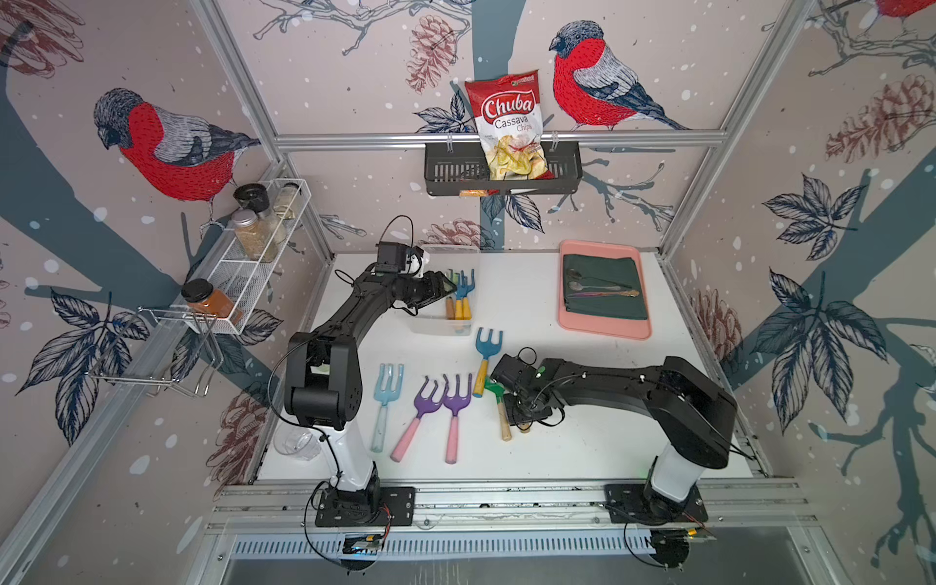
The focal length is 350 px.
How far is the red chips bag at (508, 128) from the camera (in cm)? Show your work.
Physical size ≈ 24.2 cm
Edges: (501, 75), (516, 180)
Apparent size = √((516 − 501)² + (180 − 75)²) = 106 px
Depth = focal length × physical size ÷ apparent size = 350 × 24.2 ÷ 106 = 79.9 cm
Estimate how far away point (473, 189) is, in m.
0.916
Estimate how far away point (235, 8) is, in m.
0.744
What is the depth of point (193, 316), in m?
0.611
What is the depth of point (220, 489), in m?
0.770
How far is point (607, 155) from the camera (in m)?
1.039
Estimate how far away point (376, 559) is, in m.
0.692
